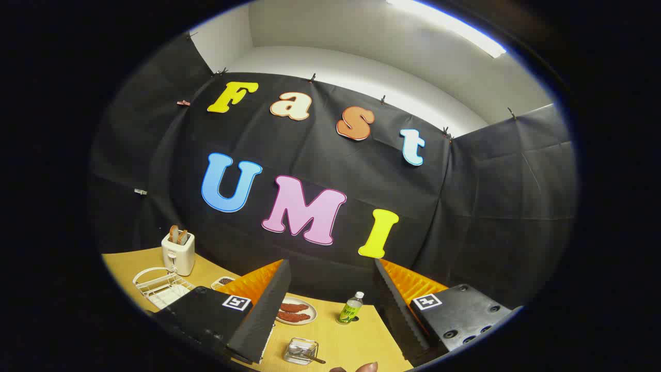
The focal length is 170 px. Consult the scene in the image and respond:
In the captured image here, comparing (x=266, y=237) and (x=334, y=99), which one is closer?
(x=266, y=237)

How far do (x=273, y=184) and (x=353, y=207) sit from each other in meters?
0.404

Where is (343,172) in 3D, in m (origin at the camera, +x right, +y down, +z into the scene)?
(0.043, -0.117, 0.838)

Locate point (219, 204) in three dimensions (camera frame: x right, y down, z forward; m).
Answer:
(-0.572, 0.069, 0.701)

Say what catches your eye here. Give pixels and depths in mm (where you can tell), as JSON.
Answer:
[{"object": "white wire dish rack", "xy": [161, 285]}, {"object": "round plate", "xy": [295, 312], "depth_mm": 486}, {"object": "white toaster", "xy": [177, 252]}, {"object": "table", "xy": [356, 344]}, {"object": "small clear basket", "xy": [300, 351]}, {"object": "small tray", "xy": [223, 281]}]

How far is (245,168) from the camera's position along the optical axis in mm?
742

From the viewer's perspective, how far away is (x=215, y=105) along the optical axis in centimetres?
74.1

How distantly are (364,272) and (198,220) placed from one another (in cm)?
94.3

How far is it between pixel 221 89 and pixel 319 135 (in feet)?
2.812

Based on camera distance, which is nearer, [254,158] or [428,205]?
[254,158]

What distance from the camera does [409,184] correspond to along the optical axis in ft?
2.960

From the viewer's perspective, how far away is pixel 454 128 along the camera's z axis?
1.150 m

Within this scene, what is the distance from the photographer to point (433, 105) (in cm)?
116.2

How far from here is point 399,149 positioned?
915mm

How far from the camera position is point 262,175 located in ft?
2.493

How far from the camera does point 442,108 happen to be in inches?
46.62

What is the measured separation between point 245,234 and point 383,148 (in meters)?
0.898

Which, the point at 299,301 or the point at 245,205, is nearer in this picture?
the point at 299,301
